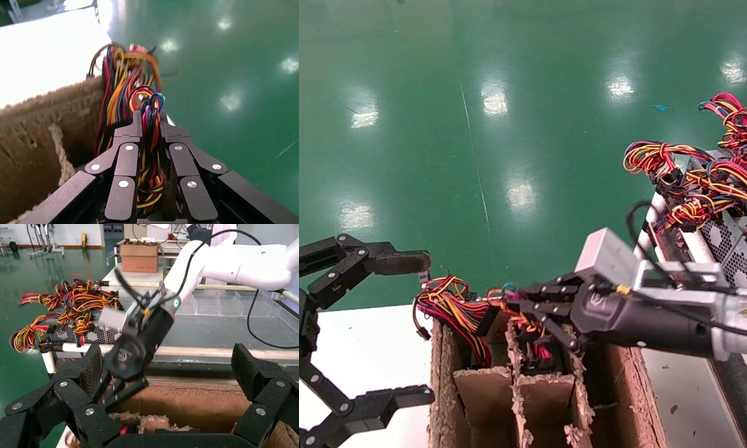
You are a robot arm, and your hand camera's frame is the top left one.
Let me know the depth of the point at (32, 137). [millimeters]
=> 249
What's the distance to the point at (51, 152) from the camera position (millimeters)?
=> 281
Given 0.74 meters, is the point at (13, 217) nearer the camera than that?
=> Yes.
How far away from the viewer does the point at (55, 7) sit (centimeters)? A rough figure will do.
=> 141
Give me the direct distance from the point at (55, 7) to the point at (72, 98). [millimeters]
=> 1417
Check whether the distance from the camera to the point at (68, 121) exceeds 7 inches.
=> Yes.
